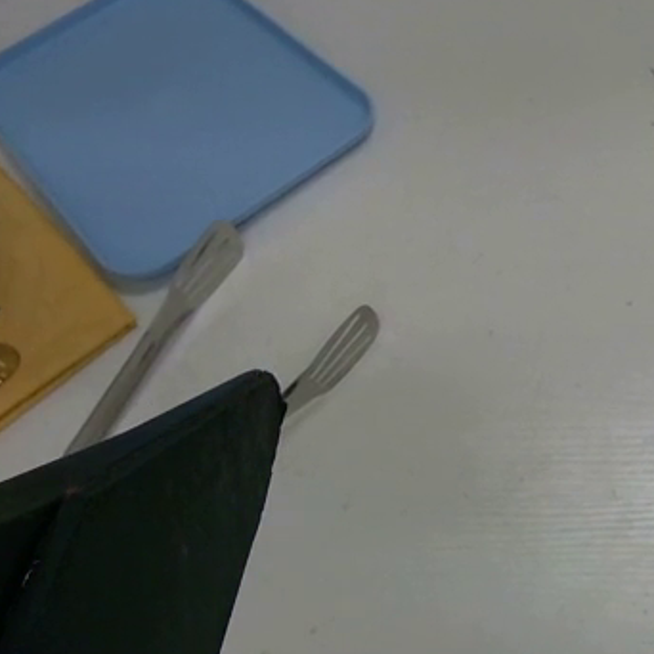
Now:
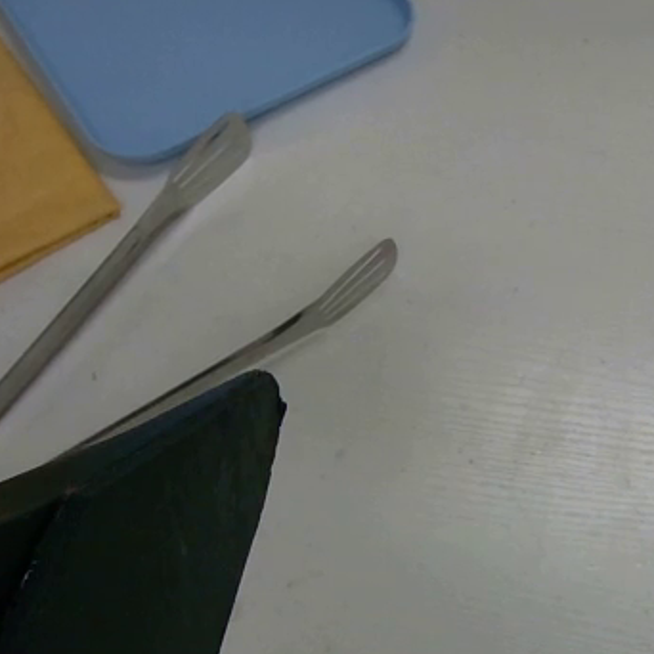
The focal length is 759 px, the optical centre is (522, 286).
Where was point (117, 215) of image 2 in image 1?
[133, 326]
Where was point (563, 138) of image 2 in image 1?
[520, 191]
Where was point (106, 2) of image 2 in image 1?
[110, 146]
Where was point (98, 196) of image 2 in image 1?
[116, 312]
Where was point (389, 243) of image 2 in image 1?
[366, 309]
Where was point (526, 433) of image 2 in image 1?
[513, 462]
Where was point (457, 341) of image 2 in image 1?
[442, 388]
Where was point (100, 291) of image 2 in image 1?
[124, 394]
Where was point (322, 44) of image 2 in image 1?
[297, 148]
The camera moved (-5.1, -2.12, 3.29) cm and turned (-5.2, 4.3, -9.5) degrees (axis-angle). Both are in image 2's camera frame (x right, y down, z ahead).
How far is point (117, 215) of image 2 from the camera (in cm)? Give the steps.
Match in image 1: (133, 326)
Lens distortion: small
Corrected for the turn = (133, 326) rotated by (5.2, -4.3, 9.5) degrees = (61, 185)
Disparity in x = 61 − 117 = -56 px
Pixels from centre = 61 − 522 = -461 px
Depth = (focal length × move right − pixels from centre × move ahead) ÷ disparity = (759 × (-5.1) − (-461) × 3.29) ÷ (-56) = (-3870.9 − (-1516.69)) ÷ (-56) = -2354.21 ÷ (-56) = 42.0 cm
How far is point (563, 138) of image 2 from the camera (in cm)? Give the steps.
Match in image 1: (520, 191)
Lens distortion: small
Corrected for the turn = (520, 191) rotated by (5.2, -4.3, 9.5) degrees = (484, 116)
Disparity in x = 484 − 563 = -79 px
Pixels from centre = 484 − 522 = -38 px
Depth = (focal length × move right − pixels from centre × move ahead) ÷ disparity = (759 × (-5.1) − (-38) × 3.29) ÷ (-79) = (-3870.9 − (-125.02)) ÷ (-79) = -3745.88 ÷ (-79) = 47.4 cm
